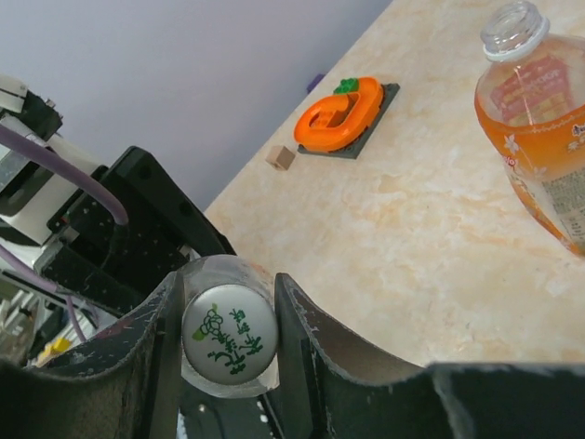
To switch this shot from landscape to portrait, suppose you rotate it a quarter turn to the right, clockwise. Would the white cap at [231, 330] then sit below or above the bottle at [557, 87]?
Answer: above
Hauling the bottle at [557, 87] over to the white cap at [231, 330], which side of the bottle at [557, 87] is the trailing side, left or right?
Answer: right
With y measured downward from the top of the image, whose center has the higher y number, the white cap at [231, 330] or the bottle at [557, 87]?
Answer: the white cap
